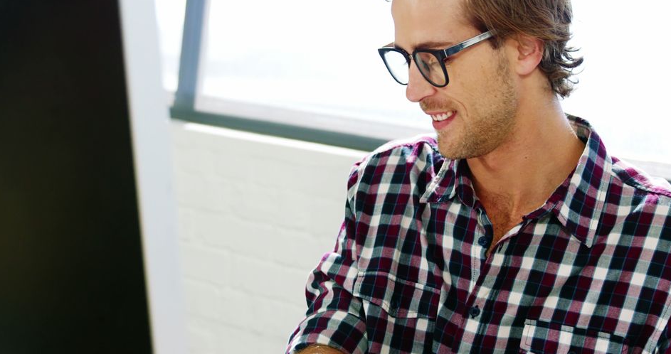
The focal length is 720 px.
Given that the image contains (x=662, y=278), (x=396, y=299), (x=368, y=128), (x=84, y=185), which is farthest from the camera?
(x=368, y=128)

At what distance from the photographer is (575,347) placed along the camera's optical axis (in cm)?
111

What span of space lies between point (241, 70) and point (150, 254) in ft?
6.36

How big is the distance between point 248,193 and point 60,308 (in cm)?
171

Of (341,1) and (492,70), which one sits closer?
(492,70)

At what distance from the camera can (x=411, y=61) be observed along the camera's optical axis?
124 centimetres

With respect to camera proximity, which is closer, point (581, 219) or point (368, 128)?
point (581, 219)

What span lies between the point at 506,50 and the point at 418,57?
157 mm

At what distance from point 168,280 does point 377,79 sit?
168cm

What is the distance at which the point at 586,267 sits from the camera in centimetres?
112

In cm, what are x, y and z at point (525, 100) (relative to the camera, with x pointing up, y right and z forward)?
(13, 33, 126)

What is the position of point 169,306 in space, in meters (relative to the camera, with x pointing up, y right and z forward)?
(-0.07, -0.09, 0.40)

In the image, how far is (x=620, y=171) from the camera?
118cm

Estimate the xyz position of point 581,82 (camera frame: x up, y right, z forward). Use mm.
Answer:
(223, 579, 1693)

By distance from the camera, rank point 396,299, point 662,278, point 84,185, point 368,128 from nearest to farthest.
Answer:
1. point 84,185
2. point 662,278
3. point 396,299
4. point 368,128

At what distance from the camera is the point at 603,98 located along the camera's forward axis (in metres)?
1.69

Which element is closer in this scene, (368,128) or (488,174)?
(488,174)

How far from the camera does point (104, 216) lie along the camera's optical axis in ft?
1.27

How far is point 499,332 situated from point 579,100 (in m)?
0.78

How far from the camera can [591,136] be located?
1.20 m

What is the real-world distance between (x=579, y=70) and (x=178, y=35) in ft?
4.58

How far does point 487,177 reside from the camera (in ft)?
4.19

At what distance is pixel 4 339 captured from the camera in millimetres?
431
